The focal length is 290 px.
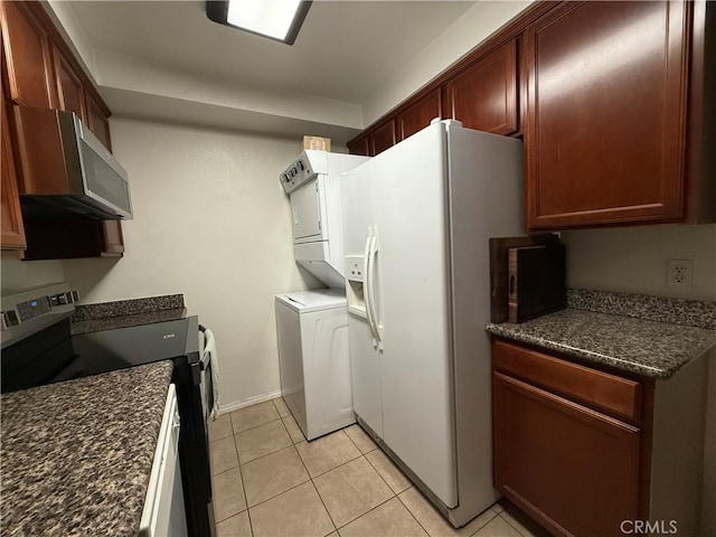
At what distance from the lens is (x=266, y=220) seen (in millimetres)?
2506

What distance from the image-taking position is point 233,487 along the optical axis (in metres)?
1.64

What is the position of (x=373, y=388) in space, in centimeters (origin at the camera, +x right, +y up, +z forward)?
(9, -75, 181)

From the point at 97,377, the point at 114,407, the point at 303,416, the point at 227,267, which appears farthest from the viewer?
the point at 227,267

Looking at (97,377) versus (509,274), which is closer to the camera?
(97,377)

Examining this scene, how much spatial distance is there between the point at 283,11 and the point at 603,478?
2.37m

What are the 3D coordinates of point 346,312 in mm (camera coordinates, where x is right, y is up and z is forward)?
(-83, -312, 2049)

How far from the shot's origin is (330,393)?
2.04 meters

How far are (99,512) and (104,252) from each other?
1605 millimetres

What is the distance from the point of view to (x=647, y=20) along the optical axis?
0.96 m

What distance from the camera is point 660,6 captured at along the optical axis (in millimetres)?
933

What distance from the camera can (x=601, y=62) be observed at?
108 cm

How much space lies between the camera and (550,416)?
3.74 feet

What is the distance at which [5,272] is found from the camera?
1192 mm

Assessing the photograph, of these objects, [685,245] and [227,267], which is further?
[227,267]

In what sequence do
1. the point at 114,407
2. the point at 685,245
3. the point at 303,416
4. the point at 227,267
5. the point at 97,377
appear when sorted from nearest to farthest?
the point at 114,407
the point at 97,377
the point at 685,245
the point at 303,416
the point at 227,267

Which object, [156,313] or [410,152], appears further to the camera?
[156,313]

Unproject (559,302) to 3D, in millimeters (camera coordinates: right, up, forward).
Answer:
(1054, -178, 1515)

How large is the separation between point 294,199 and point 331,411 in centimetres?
166

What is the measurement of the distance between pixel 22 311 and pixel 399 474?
1910mm

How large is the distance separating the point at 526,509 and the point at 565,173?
1.45 meters

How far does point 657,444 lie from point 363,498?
4.18ft

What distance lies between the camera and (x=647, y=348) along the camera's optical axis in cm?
98
